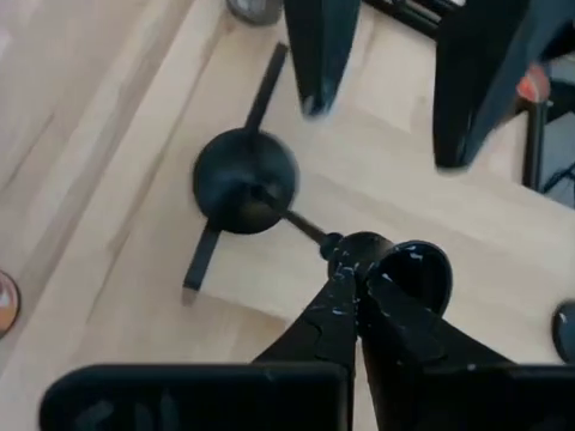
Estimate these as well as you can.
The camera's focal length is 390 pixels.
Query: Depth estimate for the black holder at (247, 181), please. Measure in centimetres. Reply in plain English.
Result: The estimated depth of the black holder at (247, 181) from the camera is 23.4cm.
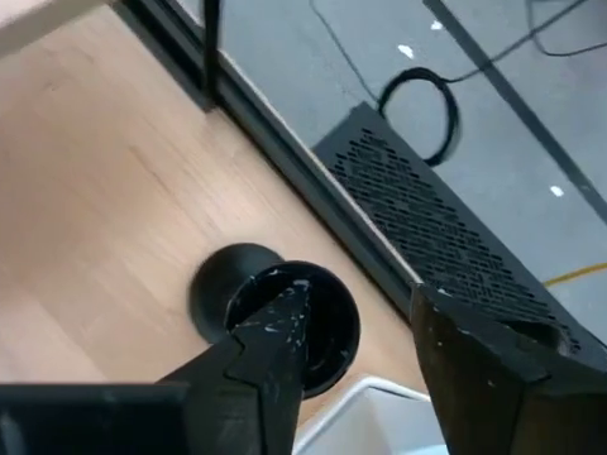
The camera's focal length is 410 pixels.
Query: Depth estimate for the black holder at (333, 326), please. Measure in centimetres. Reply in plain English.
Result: The estimated depth of the black holder at (333, 326) from the camera is 10.3cm.
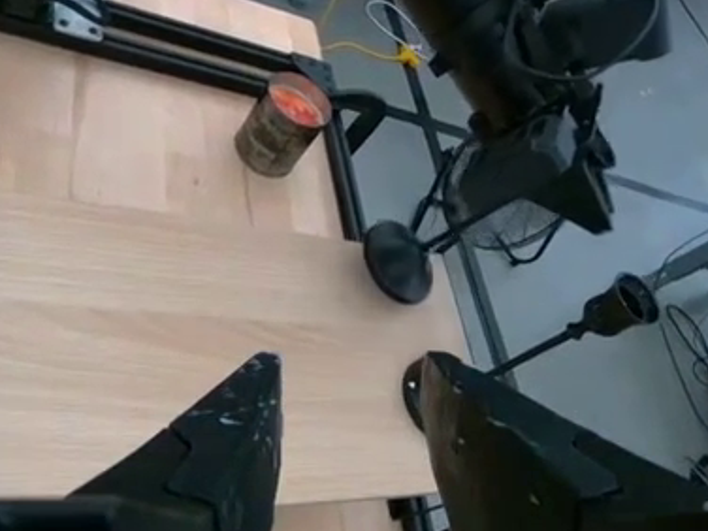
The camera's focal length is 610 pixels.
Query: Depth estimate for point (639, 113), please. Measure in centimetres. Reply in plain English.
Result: The estimated depth of point (639, 113) from the camera is 369.3cm.
